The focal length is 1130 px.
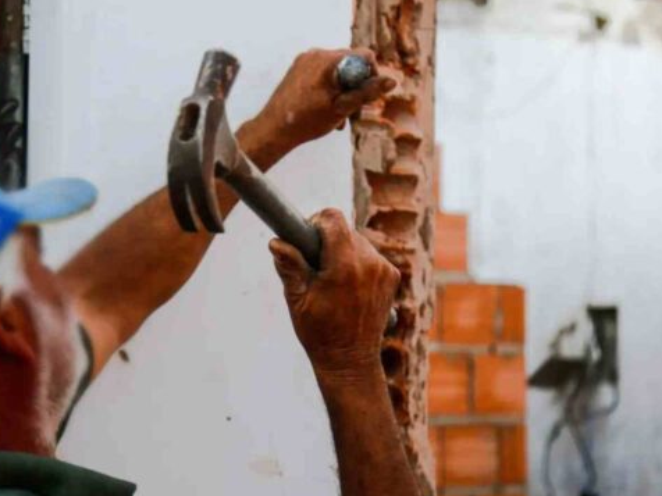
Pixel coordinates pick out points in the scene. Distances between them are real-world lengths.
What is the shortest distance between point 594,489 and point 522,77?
1.82 m

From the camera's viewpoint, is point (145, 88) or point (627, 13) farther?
point (627, 13)

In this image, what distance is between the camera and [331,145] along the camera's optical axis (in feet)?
5.36

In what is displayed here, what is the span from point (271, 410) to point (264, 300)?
16 centimetres

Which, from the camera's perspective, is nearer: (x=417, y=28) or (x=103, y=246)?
(x=103, y=246)

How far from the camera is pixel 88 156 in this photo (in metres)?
1.50

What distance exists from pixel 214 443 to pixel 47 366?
477 millimetres

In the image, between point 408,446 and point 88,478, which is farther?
point 408,446

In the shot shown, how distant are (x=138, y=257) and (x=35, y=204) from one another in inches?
16.3

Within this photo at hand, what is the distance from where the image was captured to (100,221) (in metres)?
1.52

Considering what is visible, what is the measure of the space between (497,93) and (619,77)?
65cm

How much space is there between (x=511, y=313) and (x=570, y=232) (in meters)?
0.74

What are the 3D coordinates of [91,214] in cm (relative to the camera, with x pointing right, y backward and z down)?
(-32, -151, -5)

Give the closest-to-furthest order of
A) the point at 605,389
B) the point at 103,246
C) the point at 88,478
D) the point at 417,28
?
the point at 88,478
the point at 103,246
the point at 417,28
the point at 605,389

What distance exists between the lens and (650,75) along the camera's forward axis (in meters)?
5.19

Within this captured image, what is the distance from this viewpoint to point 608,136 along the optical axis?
507 cm

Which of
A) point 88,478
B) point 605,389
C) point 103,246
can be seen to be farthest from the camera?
point 605,389

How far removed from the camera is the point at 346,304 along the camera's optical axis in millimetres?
1225

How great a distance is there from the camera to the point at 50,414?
1.15 m

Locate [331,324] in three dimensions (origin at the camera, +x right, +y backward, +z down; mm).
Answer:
(1, -1227, 83)

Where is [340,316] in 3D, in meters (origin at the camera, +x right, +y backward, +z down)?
(0.01, -1.22, 0.07)

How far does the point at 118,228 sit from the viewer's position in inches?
59.8

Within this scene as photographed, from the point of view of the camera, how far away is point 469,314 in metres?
4.32
